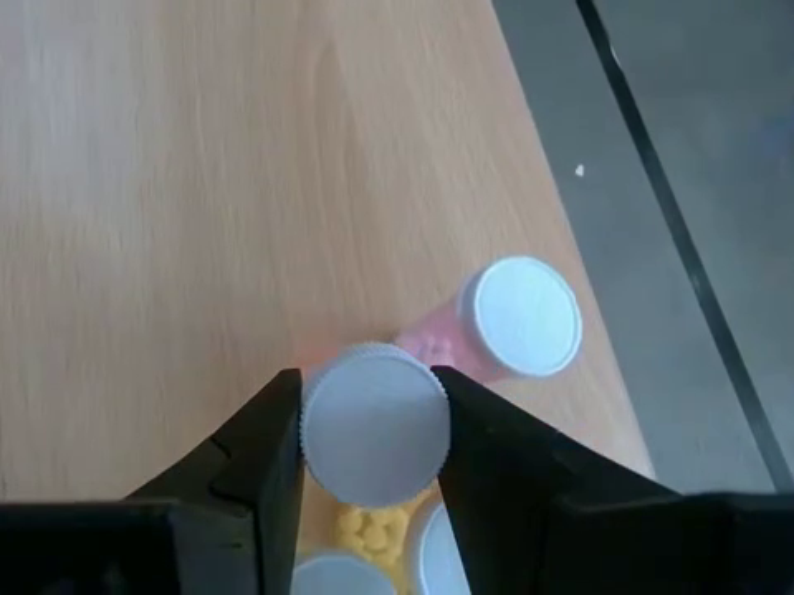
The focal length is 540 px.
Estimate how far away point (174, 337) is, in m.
0.150
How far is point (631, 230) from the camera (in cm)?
150.9
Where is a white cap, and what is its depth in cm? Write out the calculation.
Location: (374, 420)
Edges: (375, 344), (375, 506)
Span in the image = 506 - 344 = 162 px
Actual span ≈ 2.7 cm
Depth = focal length · actual span / span in the image = 540 · 2.7 / 162 = 9.0 cm
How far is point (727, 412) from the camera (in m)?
1.414
